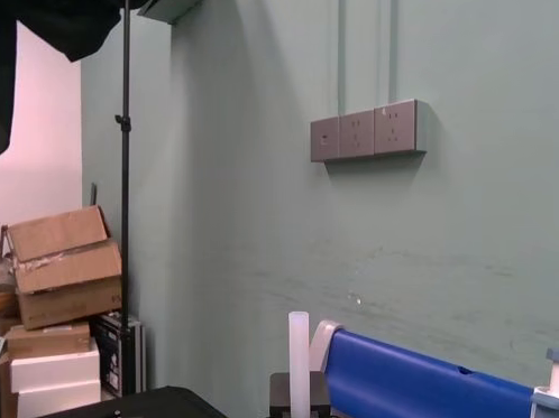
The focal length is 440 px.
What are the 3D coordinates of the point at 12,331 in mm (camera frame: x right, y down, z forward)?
(-1051, 483, 1688)

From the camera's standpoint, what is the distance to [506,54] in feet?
2.197

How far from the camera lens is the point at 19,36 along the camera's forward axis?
231.5 centimetres

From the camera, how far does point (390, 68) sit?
83.3cm

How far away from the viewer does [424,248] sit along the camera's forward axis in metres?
0.773

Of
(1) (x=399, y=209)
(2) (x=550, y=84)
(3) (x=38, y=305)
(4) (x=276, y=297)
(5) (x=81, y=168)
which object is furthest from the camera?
(5) (x=81, y=168)

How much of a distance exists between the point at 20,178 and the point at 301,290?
1.975 meters

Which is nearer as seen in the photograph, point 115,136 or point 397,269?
point 397,269

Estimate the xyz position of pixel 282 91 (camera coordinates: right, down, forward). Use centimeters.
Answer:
(0.6, -28.3, 108.0)

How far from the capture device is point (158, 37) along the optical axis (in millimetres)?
1628

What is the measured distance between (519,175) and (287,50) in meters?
0.617

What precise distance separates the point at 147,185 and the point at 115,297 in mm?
499

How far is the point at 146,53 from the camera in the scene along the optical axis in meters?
1.723

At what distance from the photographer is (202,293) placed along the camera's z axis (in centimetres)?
139.2

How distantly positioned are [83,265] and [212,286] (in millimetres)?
687

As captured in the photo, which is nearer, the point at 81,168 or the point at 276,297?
the point at 276,297

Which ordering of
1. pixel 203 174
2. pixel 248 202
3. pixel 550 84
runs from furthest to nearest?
pixel 203 174, pixel 248 202, pixel 550 84

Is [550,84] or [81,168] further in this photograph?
[81,168]

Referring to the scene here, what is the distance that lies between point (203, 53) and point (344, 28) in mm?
592

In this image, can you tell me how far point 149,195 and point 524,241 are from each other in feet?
4.520

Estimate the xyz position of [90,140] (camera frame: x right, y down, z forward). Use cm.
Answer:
(-101.6, -36.7, 236.4)

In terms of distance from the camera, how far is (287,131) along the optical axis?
3.482 ft

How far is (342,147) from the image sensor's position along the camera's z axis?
2.878ft
